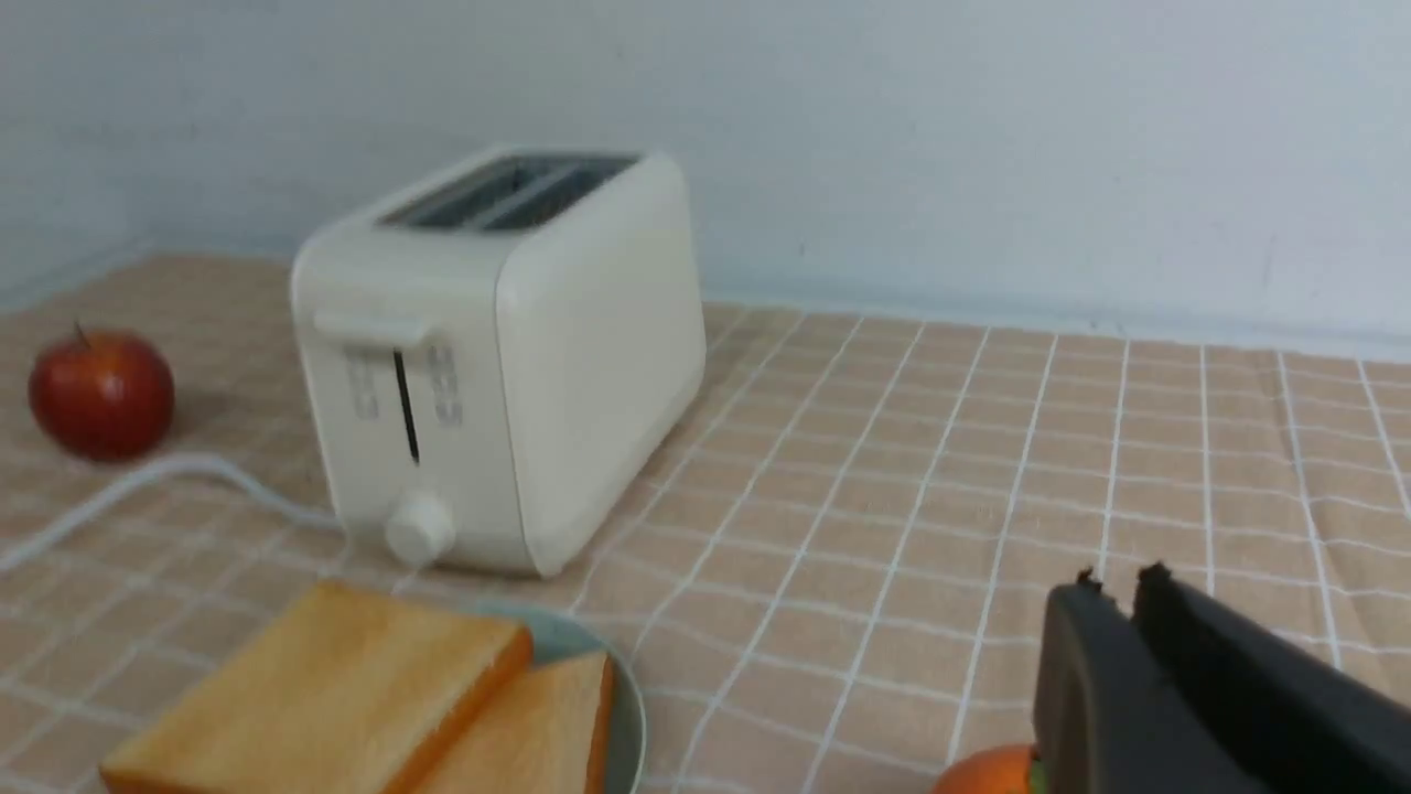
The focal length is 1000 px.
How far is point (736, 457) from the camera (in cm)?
61.1
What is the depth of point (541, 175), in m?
0.589
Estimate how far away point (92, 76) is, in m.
1.030
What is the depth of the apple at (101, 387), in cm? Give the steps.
Actual size ≈ 8.4 cm
Edges: (94, 461), (107, 330)
Apparent size = sqrt((107 - 94)^2 + (461 - 330)^2) = 132 px
Distance from the camera = focal length * actual size / apparent size = 1000 * 8.4 / 132 = 63.6 cm
